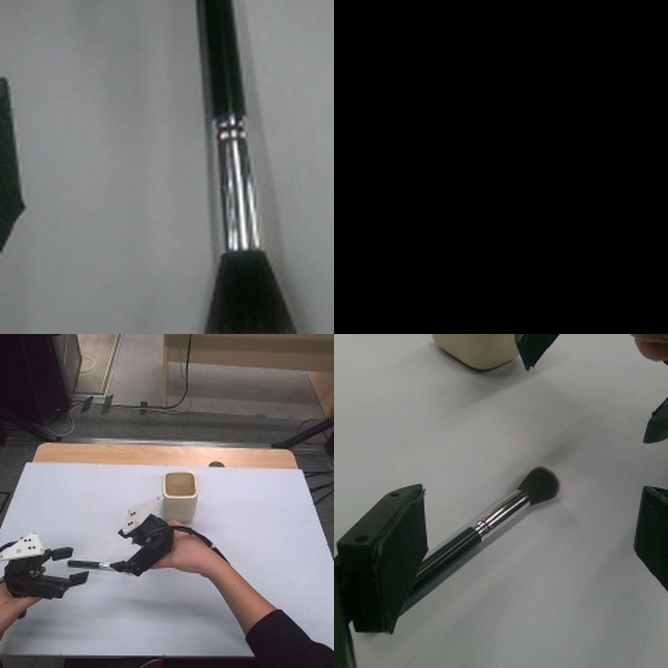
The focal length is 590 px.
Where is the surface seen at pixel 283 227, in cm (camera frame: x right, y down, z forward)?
(3.7, 1.9, 18.6)

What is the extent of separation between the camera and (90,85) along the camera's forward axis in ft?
0.709

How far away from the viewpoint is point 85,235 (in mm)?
193

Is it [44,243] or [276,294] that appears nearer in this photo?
[276,294]

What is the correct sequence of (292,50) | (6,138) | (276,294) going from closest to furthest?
(6,138) → (276,294) → (292,50)

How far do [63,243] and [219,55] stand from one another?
0.081 meters

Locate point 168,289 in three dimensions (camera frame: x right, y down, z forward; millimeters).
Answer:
(1, 37, 183)

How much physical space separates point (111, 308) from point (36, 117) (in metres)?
0.075

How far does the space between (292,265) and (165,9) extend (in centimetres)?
11.0

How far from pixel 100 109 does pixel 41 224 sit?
46 millimetres

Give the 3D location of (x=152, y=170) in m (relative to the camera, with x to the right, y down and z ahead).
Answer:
(-0.005, 0.001, 0.199)

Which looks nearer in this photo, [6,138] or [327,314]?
[6,138]

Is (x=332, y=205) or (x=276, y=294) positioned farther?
(x=332, y=205)

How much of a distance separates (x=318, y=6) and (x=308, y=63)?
2.6 cm

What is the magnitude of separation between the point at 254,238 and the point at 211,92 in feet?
0.169

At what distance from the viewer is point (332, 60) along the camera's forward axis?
20.9 centimetres

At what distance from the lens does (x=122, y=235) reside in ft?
0.627

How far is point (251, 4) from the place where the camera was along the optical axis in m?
0.222

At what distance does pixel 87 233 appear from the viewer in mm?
193

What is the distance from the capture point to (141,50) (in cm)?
22.0

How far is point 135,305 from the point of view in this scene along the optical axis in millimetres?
182

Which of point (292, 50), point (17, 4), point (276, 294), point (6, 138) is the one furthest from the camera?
point (17, 4)

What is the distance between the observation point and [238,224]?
0.180 m
